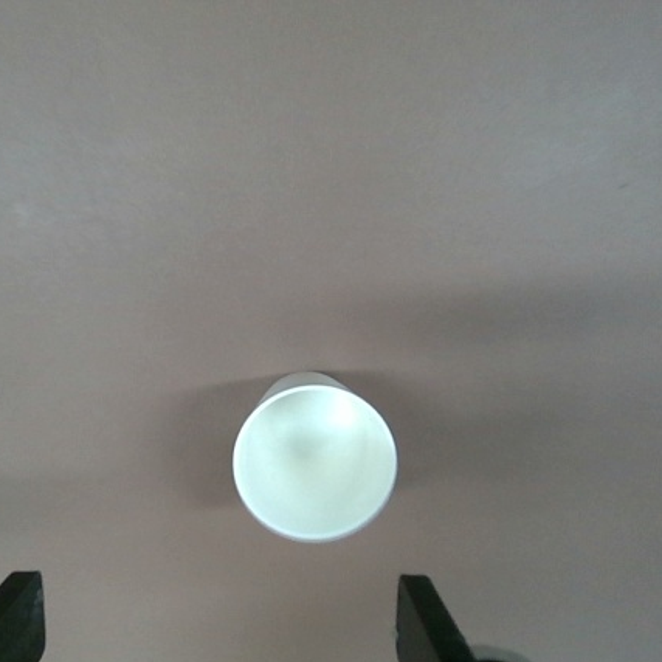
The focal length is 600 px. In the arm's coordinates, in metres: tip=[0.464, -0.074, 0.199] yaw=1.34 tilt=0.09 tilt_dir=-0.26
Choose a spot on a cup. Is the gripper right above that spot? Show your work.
Cup: pixel (317, 453)
Spot straight below the gripper: (236, 460)
Error right in the picture ≈ 0.046 m
Error up in the picture ≈ -0.019 m
Picture right, in the arm's axes = (cos(yaw), sin(yaw)) = (cos(1.34), sin(1.34)) = (0.229, 0.973)
Picture up, in the arm's axes = (-sin(yaw), cos(yaw)) = (-0.973, 0.229)
Move = error right × picture right + error up × picture up = 0.046 × (0.229, 0.973) + (-0.019) × (-0.973, 0.229) = (0.029, 0.040) m
Target = tip + move = (0.464, -0.074) + (0.029, 0.040) = (0.493, -0.034) m
Distance to move = √(0.029² + 0.040²) = 0.049 m
Lined up (within 0.02 m)? 0.049 ≥ 0.02, so no
